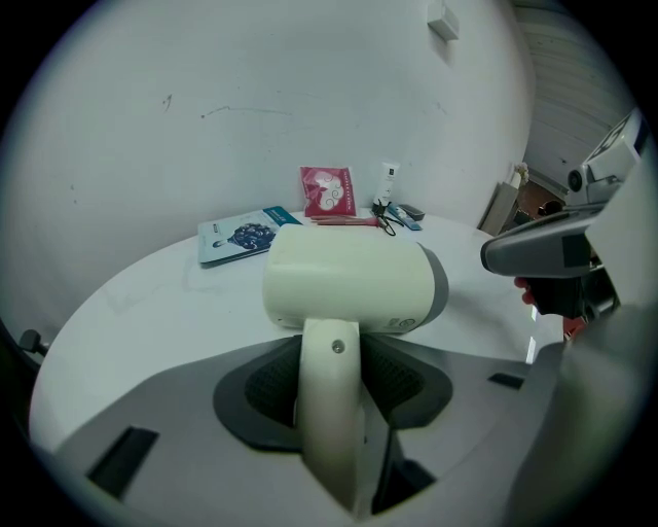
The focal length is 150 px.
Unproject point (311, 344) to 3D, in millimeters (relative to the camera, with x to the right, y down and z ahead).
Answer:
(-10, 44, 77)

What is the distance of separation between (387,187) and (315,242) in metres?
0.29

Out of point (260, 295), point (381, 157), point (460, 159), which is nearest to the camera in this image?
point (260, 295)

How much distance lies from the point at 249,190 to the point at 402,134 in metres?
0.35

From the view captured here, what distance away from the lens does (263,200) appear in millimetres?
253

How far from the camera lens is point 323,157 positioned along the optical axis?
0.831ft

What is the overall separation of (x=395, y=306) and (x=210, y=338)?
0.459ft

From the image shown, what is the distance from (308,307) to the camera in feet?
0.27

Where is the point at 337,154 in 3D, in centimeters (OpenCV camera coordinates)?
(1.6, -20.1, 26.0)

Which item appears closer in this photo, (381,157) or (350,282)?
(350,282)

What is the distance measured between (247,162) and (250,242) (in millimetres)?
139

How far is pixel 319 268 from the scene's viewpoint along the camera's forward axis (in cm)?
8.1

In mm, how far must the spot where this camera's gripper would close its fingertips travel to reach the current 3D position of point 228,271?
134

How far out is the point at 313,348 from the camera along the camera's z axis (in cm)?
7.5

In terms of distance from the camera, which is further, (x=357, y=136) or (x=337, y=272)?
(x=357, y=136)

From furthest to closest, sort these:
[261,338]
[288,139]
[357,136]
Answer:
[357,136] → [288,139] → [261,338]

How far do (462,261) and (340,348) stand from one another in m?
0.30

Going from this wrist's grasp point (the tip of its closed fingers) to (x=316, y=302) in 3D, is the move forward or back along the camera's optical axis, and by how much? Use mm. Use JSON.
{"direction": "back", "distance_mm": 28}

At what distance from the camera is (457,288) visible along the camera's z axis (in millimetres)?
183

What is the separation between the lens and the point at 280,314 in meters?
0.09

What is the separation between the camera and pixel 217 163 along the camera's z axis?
18.5 cm

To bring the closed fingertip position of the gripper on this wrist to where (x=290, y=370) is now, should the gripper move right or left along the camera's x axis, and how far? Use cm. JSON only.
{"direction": "left", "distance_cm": 2.9}

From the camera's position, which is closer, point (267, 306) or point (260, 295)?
point (267, 306)

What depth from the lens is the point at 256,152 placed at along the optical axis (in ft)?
0.67

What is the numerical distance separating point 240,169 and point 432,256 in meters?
0.28

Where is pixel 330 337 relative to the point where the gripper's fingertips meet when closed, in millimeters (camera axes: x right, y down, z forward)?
(-7, -13, -32)

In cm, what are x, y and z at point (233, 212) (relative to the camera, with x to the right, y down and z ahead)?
(-16.7, -8.5, 23.9)
